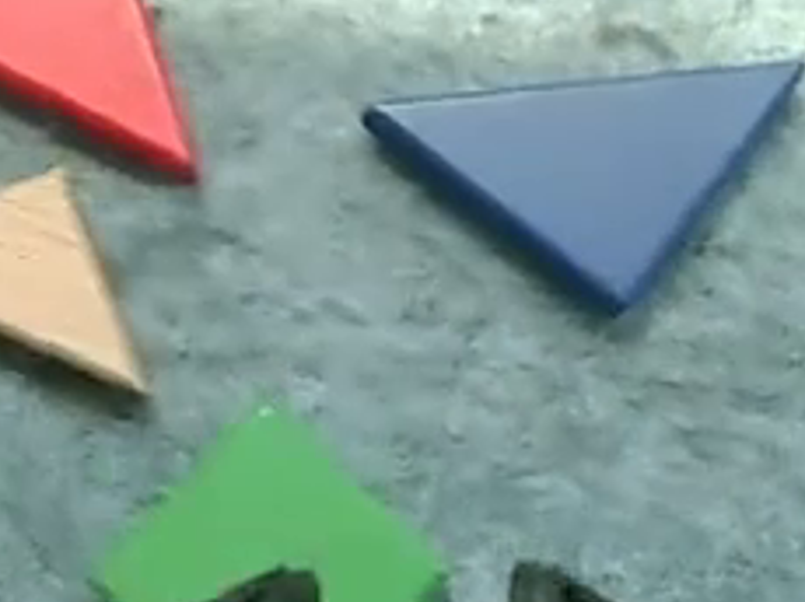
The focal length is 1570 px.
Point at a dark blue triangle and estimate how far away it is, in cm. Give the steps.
Pixel: (600, 176)
Edges: (583, 80), (605, 306)
Size in the image = sqrt((605 - 583)^2 + (306 - 80)^2) = 227 px
True size: about 3.4 cm
Depth = focal length * true size / size in the image = 1570 * 3.4 / 227 = 23.5 cm
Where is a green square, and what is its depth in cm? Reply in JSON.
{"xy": [264, 502], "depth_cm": 21.8}
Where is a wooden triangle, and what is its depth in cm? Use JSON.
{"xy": [8, 264], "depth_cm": 22.3}
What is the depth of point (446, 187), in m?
0.234
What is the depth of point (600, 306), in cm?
23.2
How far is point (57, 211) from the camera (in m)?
0.225
